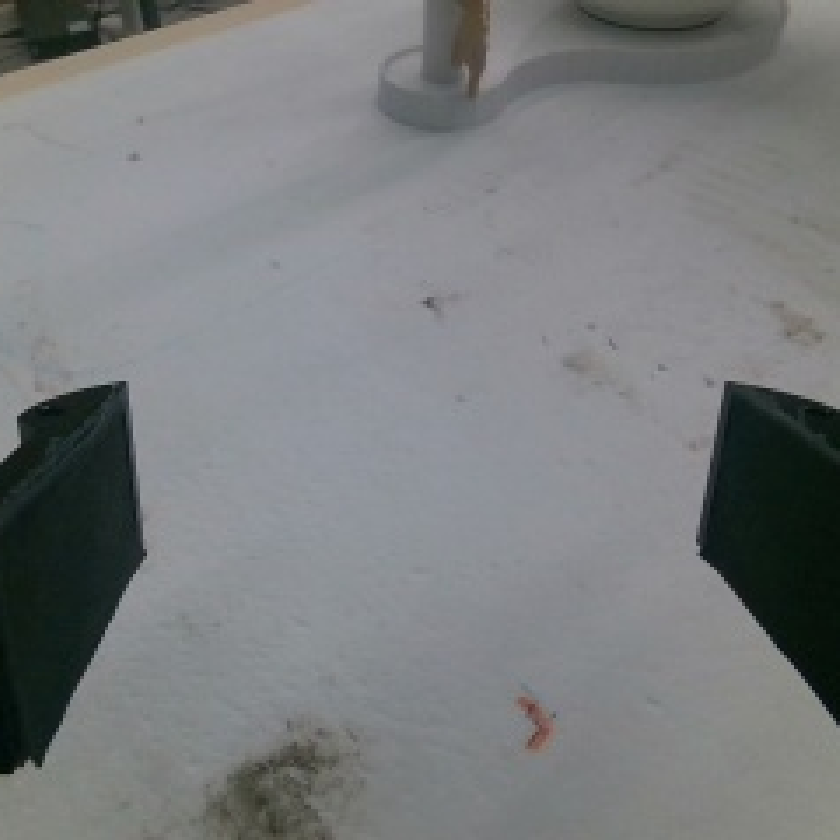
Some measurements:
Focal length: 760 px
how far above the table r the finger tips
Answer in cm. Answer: approx. 7.1 centimetres
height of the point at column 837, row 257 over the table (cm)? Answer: approx. 0.0 centimetres
